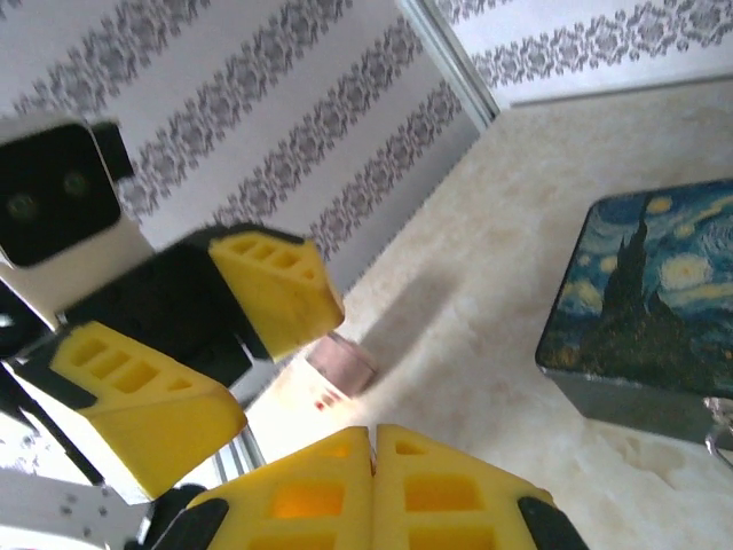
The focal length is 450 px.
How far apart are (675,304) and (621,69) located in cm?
46.1

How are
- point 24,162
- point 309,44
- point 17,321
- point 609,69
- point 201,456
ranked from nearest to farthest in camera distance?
point 201,456, point 24,162, point 17,321, point 609,69, point 309,44

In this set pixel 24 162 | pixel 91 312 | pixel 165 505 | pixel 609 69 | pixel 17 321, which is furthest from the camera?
pixel 609 69

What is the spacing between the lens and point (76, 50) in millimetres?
571

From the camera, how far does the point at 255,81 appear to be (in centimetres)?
68.2

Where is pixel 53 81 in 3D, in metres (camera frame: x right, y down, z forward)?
(-0.404, -0.247, 0.568)

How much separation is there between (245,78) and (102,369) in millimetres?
642

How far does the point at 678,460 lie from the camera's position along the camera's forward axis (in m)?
0.313

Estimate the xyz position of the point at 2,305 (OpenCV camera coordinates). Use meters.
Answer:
(-0.163, 0.014, 0.197)

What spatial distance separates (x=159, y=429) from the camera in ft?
0.377

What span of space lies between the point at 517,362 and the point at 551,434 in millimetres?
85

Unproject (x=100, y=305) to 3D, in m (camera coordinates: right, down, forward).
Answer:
(-0.100, 0.011, 0.165)

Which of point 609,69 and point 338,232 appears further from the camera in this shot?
point 338,232

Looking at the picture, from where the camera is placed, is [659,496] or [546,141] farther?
[546,141]

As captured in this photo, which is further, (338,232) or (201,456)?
(338,232)

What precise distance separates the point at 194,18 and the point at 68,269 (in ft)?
1.965

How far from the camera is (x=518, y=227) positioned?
0.585 metres

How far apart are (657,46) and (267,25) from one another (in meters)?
0.535

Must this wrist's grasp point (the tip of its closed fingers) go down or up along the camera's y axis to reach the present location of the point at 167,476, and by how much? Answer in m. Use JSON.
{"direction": "down", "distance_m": 0.018}

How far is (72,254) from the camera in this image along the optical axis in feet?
0.539

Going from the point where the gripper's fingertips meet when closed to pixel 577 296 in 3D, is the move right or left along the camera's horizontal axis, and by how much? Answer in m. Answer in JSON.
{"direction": "right", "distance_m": 0.163}

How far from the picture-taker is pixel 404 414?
505 mm

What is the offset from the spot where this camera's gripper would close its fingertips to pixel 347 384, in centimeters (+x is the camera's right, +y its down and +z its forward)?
(-2.7, 10.0, 46.2)

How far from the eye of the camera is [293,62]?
700 mm

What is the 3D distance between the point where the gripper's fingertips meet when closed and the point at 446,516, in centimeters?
3.6

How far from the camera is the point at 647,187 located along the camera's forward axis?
1.599ft

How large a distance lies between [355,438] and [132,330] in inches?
5.01
